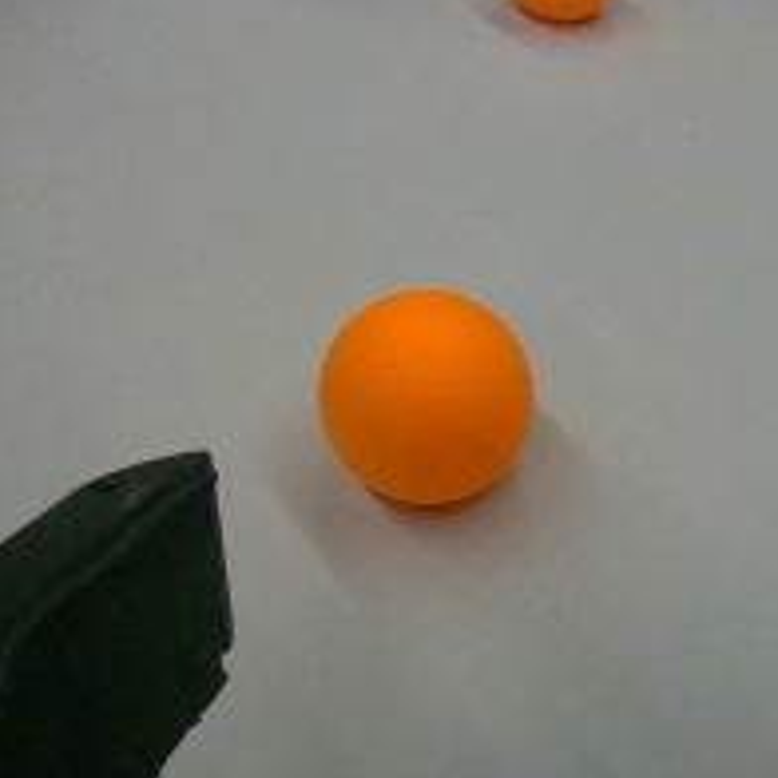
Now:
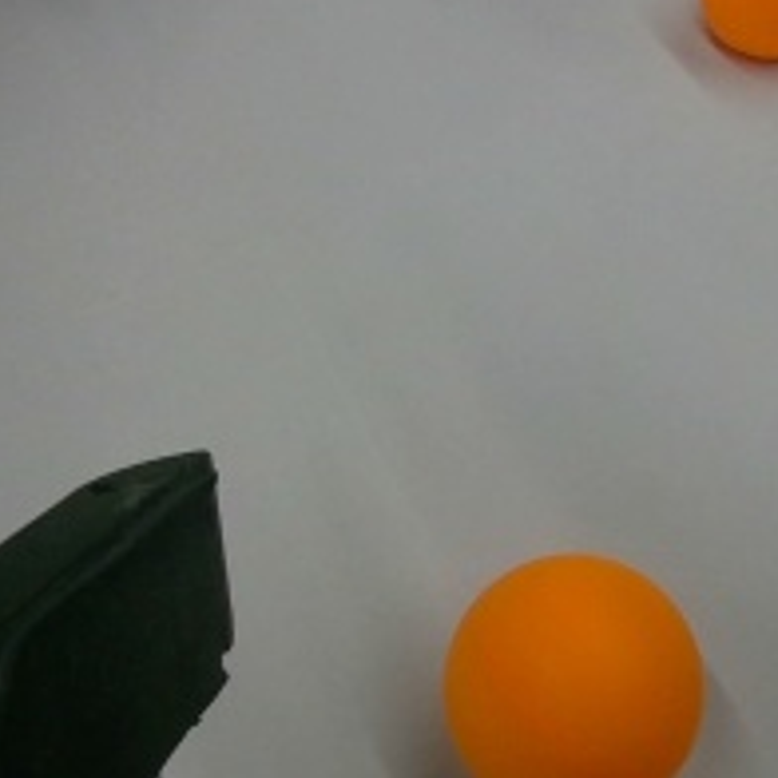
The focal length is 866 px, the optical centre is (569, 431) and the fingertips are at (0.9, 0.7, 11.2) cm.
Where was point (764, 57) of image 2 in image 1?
[566, 19]
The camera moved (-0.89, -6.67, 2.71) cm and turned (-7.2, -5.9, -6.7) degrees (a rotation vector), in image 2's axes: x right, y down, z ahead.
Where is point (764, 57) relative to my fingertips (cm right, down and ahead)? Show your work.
Same point in image 1: (566, 19)
Lens distortion: small
With the camera's turn undone = (566, 19) rotated by (7.2, 5.9, 6.7) degrees = (717, -120)
Shift in y = -120 - 57 = -177 px
Pixels from centre = -120 - 431 = -551 px
Depth = (focal length * move down - pixels from centre * move ahead) / shift = (866 * (-6.67) - (-551) * 2.71) / (-177) = (-5776.22 - (-1493.21)) / (-177) = -4283.01 / (-177) = 24.2 cm
Right of the camera = (x - centre x) * depth / focal length = (764 - 569) * 24.2 / 866 = 5.4 cm
Down from the camera = (y - centre y) * depth / focal length = (57 - 431) * 24.2 / 866 = -10.5 cm
Offset = (right, down, depth) - fingertips = (5.4, -10.5, 24.2) - (0.9, 0.7, 11.2) = (4.5, -11.2, 13.0) cm
If I closed now, would that point be between the fingertips? no
